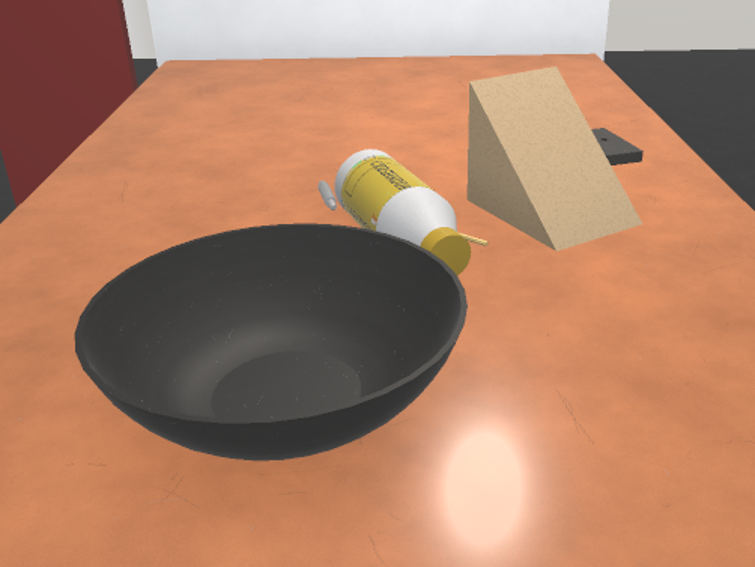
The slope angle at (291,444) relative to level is 60 deg.
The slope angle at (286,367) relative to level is 0 deg.
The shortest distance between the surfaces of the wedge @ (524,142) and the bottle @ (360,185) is 55 mm.
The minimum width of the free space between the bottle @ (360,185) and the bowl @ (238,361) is 40 mm.
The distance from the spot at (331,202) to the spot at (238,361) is 214 mm.
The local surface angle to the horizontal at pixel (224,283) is 55 deg.
